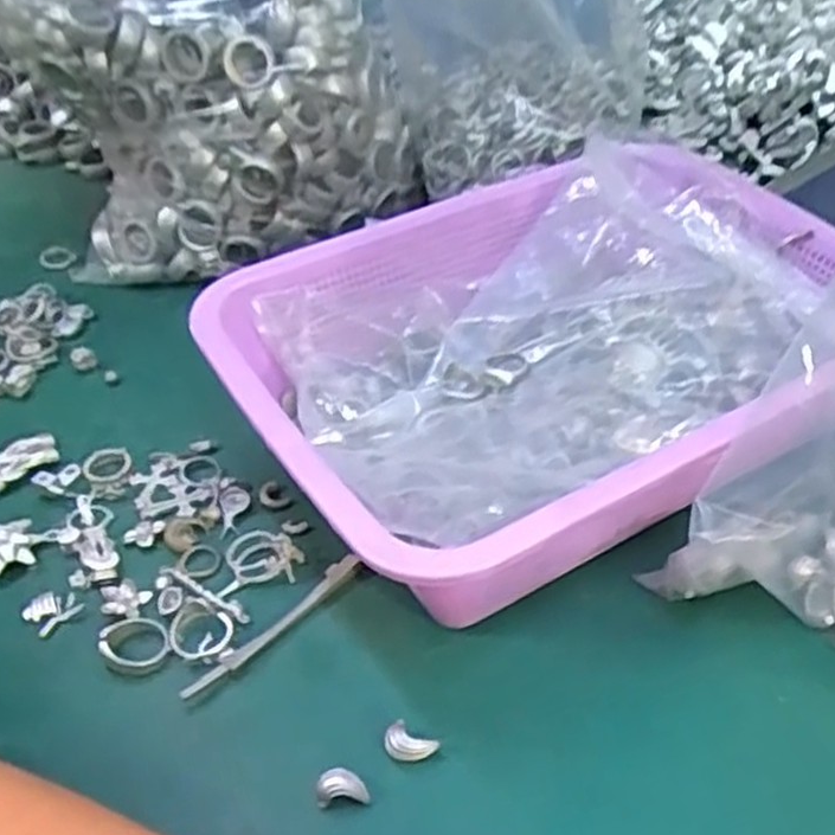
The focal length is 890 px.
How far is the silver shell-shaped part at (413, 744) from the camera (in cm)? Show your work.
Edges: (385, 730), (434, 756)
Actual span ≈ 2.1 cm
Span in the image = √((434 − 385)² + (756 − 730)²) = 55 px
Distance = focal length × actual span / span in the image = 890 × 2.1 / 55 = 34.0 cm
